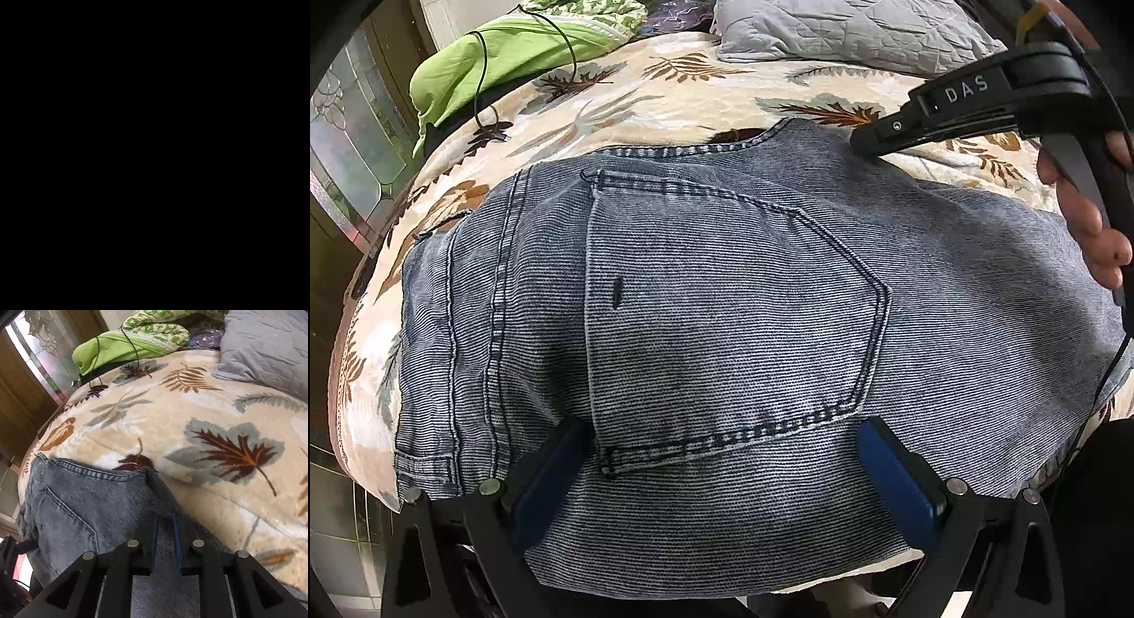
Please tell me the depth of the pants located at (x=78, y=511) as seen from the camera. In inches, please. No need to be exact. -> 6
How far from the camera would you say the spot at pixel (x=100, y=540) is, in inches? No need to be exact. -> 5
Please tell me the depth of the spot at pixel (x=236, y=556) as seen from the camera. In inches, please. No need to be exact. -> 2
From this vantage point, how far off is the spot at pixel (x=138, y=457), in inches? No need to be exact. -> 8
Which object has the greater depth, the spot at pixel (x=187, y=457) or the spot at pixel (x=107, y=505)? -> spot at pixel (x=187, y=457)
Which is the more faraway one, the spot at pixel (x=217, y=582) or the spot at pixel (x=116, y=508)? -> spot at pixel (x=116, y=508)
